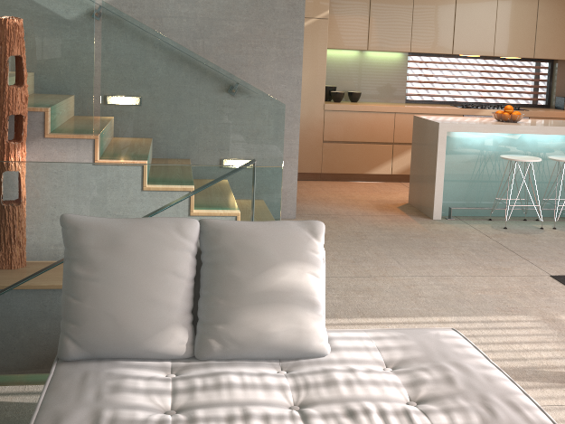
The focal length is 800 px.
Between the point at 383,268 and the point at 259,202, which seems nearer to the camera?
the point at 259,202

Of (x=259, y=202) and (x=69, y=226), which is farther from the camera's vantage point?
(x=259, y=202)

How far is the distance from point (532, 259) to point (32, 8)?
4015 millimetres

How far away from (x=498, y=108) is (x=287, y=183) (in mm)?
3744

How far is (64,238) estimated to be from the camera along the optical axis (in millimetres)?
2852

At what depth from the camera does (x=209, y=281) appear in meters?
2.91

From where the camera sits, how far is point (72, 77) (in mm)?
5394

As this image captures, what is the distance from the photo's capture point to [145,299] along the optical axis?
2.83 metres

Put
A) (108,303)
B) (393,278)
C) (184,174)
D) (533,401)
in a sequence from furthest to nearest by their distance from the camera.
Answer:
(393,278) → (184,174) → (108,303) → (533,401)

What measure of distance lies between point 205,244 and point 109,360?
0.51m

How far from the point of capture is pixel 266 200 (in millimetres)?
3569

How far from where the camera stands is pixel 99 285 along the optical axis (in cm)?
281

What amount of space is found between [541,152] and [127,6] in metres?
4.05

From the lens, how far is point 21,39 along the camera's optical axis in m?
5.08

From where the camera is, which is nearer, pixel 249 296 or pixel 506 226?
pixel 249 296

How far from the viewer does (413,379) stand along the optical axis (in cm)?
277

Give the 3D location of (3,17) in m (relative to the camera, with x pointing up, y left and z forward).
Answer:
(1.22, 1.75, 5.02)

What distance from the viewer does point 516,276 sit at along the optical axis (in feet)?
18.3

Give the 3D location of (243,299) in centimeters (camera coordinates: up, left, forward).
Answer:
(-31, 14, 288)

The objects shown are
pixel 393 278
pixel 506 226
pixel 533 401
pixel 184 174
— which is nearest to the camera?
pixel 533 401

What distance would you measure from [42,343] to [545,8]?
7.82 meters

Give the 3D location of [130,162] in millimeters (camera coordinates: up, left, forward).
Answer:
(341, 1029, 5472)

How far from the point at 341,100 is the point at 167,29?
3.17 metres
